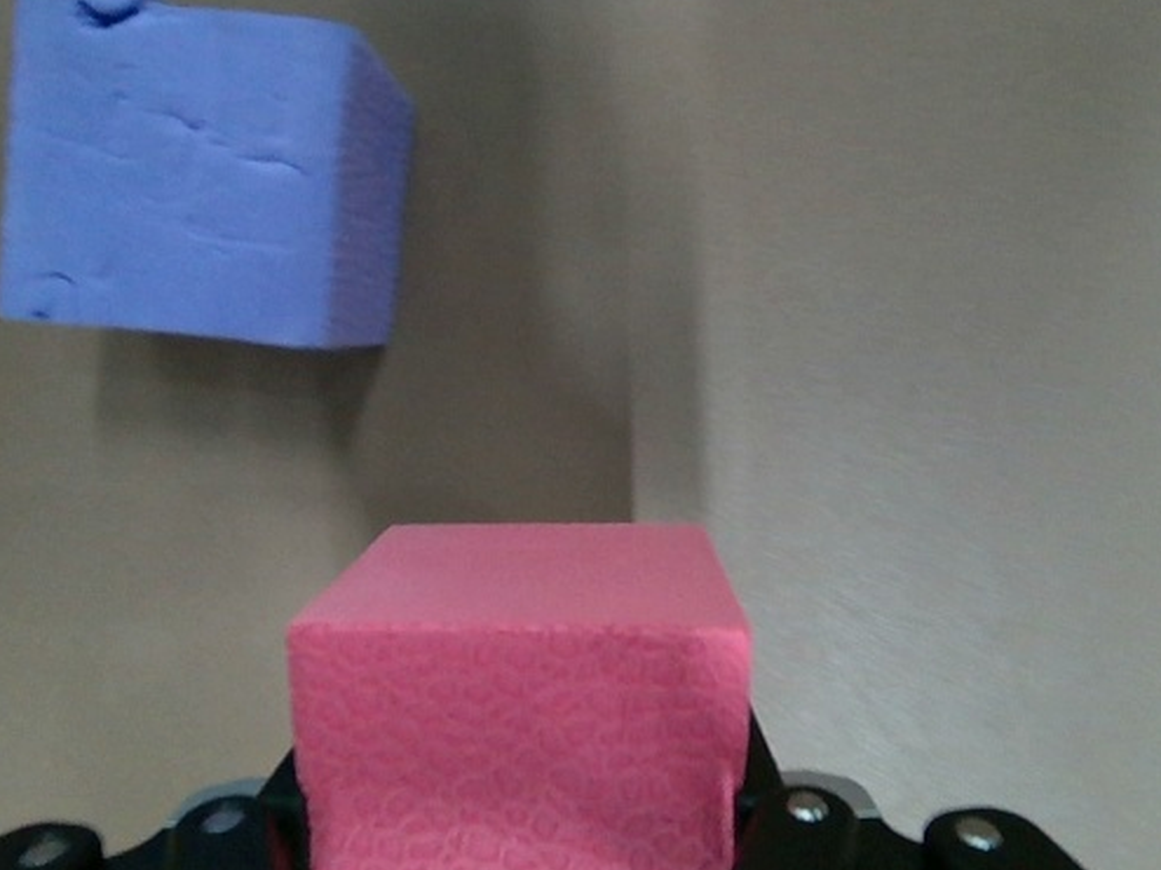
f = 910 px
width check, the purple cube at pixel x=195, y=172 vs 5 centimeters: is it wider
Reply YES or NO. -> YES
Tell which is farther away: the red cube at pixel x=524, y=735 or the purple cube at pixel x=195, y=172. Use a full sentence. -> When the red cube at pixel x=524, y=735 and the purple cube at pixel x=195, y=172 are compared by camera distance, the farther is the purple cube.
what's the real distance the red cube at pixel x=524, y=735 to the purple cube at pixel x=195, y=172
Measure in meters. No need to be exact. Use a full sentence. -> The Euclidean distance from the red cube at pixel x=524, y=735 to the purple cube at pixel x=195, y=172 measures 0.11 meters.
